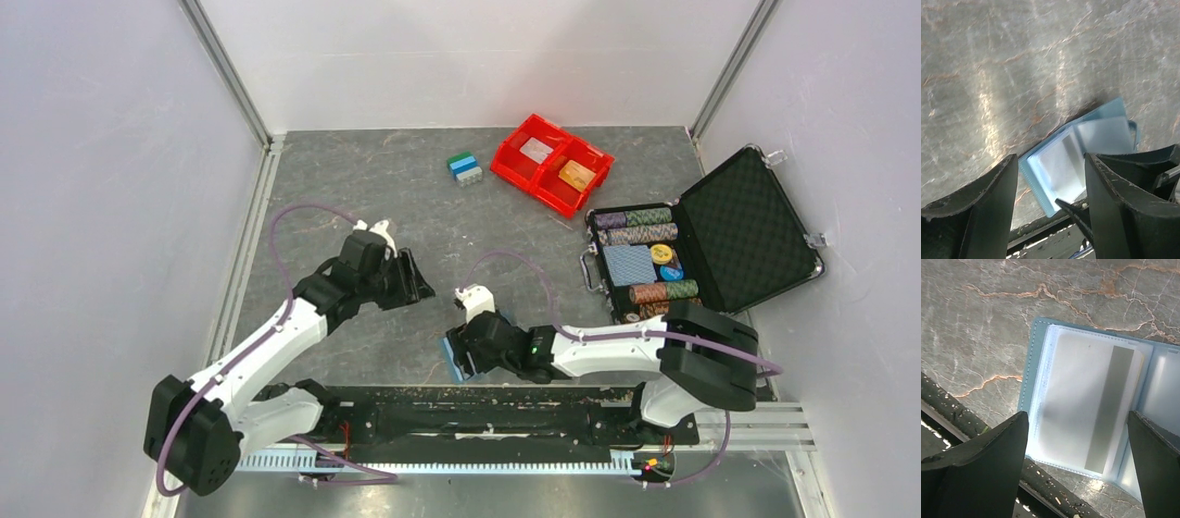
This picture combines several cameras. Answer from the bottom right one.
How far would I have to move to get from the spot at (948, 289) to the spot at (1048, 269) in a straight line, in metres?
It comes to 0.081 metres.
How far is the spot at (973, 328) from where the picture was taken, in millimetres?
About 186 millimetres.
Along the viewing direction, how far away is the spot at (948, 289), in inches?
It's 7.4 inches away.
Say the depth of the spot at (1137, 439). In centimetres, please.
The spot at (1137, 439) sits about 12.1 centimetres away.
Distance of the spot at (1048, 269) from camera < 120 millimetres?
no
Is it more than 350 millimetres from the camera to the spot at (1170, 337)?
no
